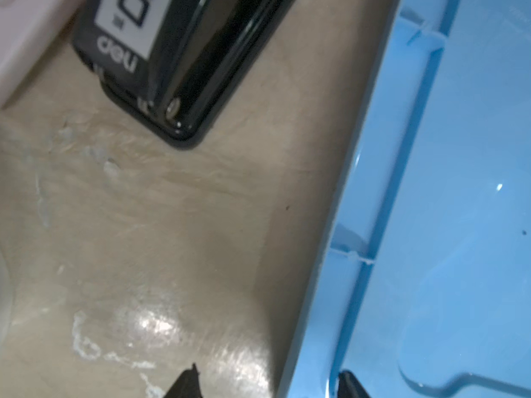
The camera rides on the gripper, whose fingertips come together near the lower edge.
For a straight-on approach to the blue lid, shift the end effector 0.097m right and 0.053m up.
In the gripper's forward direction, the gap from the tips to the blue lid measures 0.042m.
